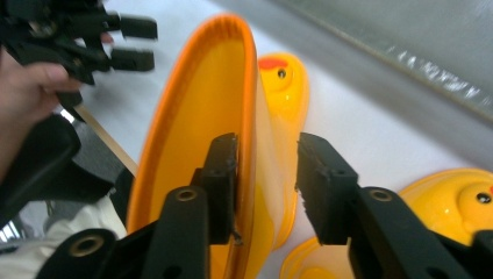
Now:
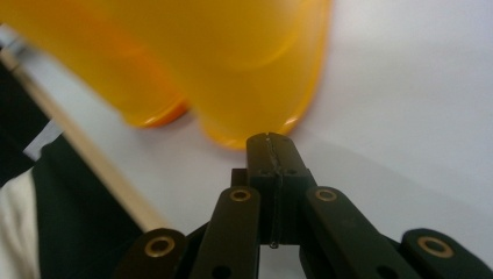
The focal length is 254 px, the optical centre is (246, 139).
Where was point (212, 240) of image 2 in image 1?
on the gripper
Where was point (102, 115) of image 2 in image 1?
hidden
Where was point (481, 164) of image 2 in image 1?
out of view
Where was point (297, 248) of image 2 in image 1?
on the gripper
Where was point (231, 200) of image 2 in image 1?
on the gripper
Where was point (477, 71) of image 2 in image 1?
hidden
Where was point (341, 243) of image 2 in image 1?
on the gripper
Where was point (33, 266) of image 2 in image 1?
out of view
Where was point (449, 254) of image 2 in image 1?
on the gripper
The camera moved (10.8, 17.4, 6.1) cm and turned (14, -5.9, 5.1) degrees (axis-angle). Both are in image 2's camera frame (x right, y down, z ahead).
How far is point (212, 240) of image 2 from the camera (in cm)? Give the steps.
Same point in image 1: it moves with the camera, so can't triangulate
Depth ≈ 5.6 cm
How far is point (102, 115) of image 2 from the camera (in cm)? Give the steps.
Same point in image 1: hidden, so can't triangulate
Depth ≈ 20.9 cm
